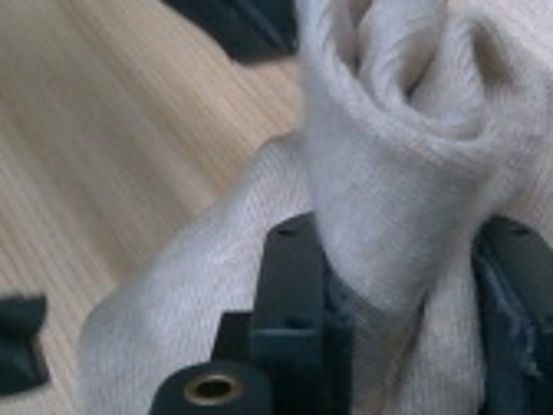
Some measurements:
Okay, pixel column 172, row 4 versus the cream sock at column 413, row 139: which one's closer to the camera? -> cream sock at column 413, row 139
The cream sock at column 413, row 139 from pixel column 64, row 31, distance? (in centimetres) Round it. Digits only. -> 13
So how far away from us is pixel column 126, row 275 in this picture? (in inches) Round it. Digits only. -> 6
